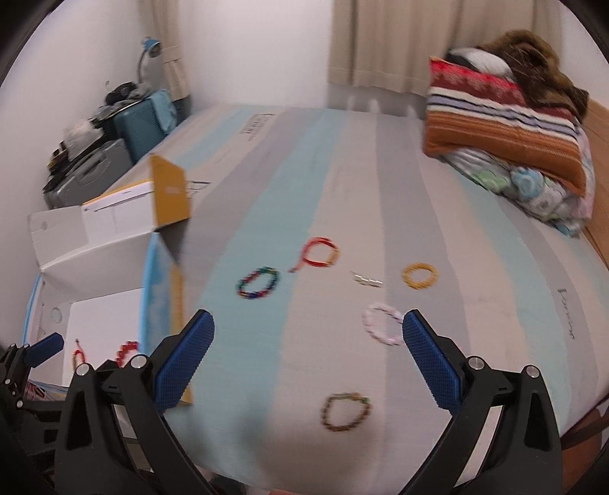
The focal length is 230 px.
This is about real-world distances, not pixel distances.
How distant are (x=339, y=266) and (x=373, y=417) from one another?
0.833ft

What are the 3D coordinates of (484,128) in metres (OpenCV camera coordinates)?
(0.576, -0.397, 0.543)

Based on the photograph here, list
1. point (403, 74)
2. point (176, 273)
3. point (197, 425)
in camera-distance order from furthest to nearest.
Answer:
point (403, 74) → point (176, 273) → point (197, 425)

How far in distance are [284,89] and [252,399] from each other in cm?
127.6

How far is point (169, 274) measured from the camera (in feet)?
1.047

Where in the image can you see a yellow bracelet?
(420, 275)

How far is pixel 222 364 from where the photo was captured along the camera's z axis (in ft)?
0.933

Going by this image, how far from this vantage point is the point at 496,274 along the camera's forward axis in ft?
1.265

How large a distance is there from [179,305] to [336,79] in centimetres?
106.1

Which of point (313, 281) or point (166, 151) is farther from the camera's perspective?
point (166, 151)

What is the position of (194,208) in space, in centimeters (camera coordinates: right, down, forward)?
(-29.3, -10.0, 53.4)

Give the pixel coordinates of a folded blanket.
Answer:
(507, 125)

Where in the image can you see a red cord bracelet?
(318, 253)

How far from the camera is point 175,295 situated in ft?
1.065

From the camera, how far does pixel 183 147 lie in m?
0.815

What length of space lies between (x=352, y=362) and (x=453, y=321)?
7.38 inches

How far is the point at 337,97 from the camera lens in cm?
101.7

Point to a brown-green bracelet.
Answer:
(345,412)

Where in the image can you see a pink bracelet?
(383,324)

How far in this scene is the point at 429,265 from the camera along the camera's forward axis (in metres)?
0.407

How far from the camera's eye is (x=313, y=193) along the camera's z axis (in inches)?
22.67

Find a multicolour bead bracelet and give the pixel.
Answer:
(259, 283)

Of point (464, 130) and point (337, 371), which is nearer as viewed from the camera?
point (337, 371)
